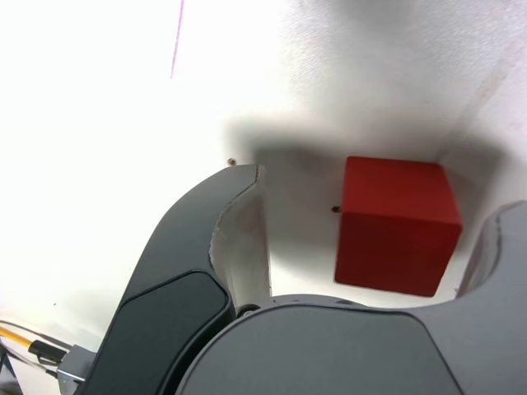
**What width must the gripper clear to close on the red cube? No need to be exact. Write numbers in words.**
thirty-nine millimetres

